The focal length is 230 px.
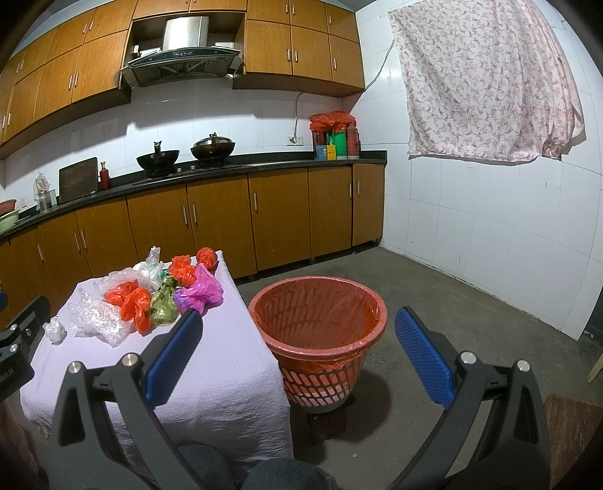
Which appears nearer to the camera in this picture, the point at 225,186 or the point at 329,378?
the point at 329,378

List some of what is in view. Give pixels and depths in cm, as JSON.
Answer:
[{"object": "red bag", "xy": [319, 332], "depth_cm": 58.3}]

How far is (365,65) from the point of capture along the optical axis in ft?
5.188

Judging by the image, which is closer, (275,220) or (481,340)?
(481,340)

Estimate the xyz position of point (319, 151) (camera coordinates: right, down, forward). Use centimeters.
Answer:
(17.0, -82.3, 188.1)

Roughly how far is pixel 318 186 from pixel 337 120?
76.4 cm

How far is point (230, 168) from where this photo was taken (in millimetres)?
1252

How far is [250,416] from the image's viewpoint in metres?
0.277

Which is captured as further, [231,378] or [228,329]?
[228,329]

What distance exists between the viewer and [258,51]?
1.221 m

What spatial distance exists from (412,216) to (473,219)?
1.720 ft

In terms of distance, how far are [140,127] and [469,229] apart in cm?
250.8

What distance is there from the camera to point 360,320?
1.699 feet

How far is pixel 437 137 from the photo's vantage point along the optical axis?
4.087 feet

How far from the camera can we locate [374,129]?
1.761m

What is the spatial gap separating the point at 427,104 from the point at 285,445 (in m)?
1.898

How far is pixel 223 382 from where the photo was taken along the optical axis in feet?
0.900

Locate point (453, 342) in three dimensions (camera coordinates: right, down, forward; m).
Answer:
(0.726, 0.455, 0.852)
